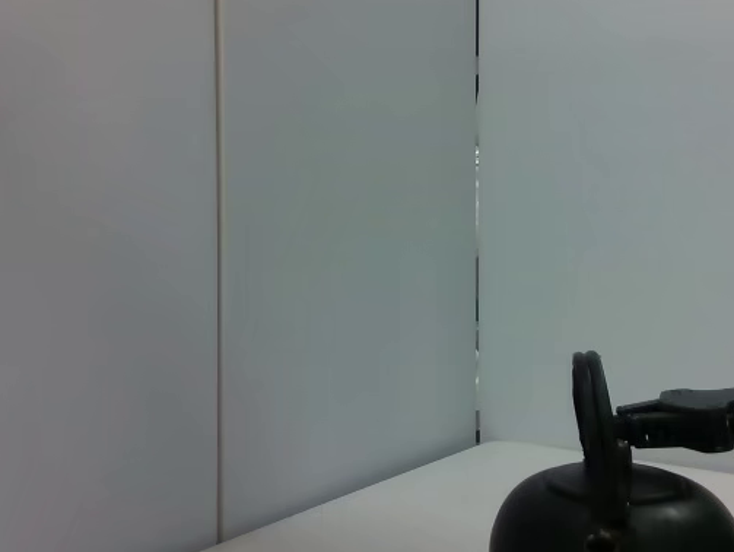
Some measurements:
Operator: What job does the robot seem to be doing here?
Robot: Unclear, perhaps handling a rounded black object
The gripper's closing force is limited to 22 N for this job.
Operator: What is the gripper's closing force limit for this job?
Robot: 22 N
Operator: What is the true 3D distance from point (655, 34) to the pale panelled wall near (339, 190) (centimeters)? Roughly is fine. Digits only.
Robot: 35
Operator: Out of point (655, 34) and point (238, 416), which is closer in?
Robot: point (238, 416)
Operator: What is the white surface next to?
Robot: The white surface is next to the pale upright panels.
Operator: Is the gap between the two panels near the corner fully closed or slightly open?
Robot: Slightly open
